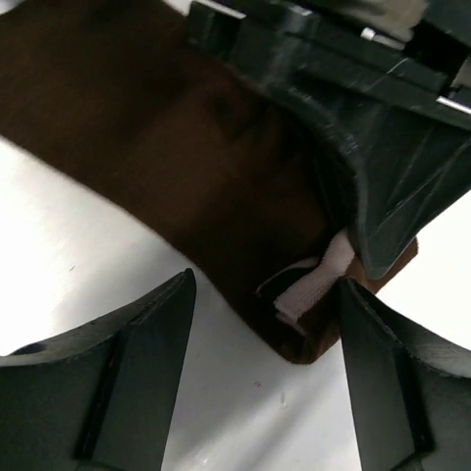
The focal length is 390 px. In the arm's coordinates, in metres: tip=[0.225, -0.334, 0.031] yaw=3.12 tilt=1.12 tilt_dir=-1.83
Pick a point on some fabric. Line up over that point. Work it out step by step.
Fabric: pixel (98, 85)
Spot straight below the gripper: (251, 285)
Offset right in the image: about -0.066 m
Offset up in the image: about 0.071 m
Image right, in the arm's axes = (cos(yaw), sin(yaw)) = (cos(3.12), sin(3.12)) = (-1.000, 0.022)
Image up, in the arm's axes = (-sin(yaw), cos(yaw)) = (-0.022, -1.000)
Move = offset right * image right + offset up * image up = -0.066 * (-1.000, 0.022) + 0.071 * (-0.022, -1.000) = (0.064, -0.072) m
Target = tip + move = (0.225, -0.334) + (0.064, -0.072) = (0.289, -0.406) m
Distance to move = sqrt(0.064^2 + (-0.072)^2) = 0.096 m
Already lined up (within 0.02 m)? 0.096 >= 0.02, so no
